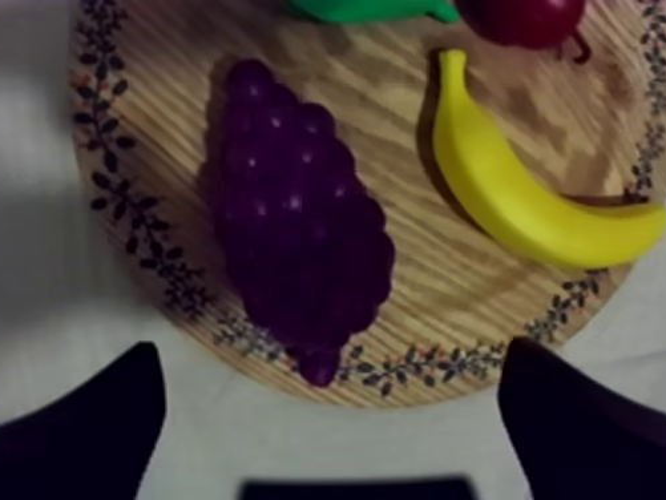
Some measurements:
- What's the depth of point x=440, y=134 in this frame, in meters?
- about 0.220 meters
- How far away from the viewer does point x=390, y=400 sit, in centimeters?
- about 26.2 centimeters
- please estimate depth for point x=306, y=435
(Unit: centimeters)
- about 27.5 centimeters
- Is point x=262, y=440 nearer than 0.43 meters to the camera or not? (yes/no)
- yes
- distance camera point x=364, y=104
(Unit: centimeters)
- about 22.8 centimeters
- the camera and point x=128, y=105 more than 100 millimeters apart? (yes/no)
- yes
